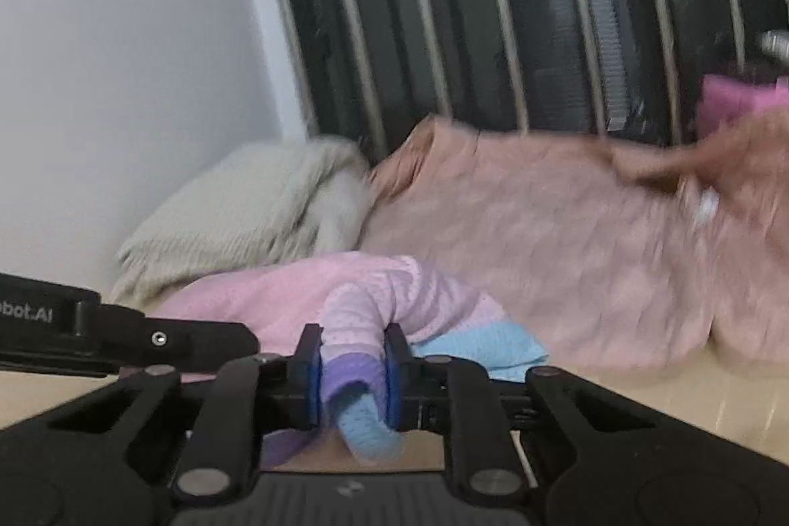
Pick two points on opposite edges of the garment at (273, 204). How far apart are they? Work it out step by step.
Real size ≈ 34.9 cm
Edge pixels: (123, 245), (365, 179)
Size in pixels = √((365 − 123)² + (245 − 179)²) = 251 px
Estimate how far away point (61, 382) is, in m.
0.424
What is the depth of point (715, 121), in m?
0.556
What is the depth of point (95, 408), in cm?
7.1
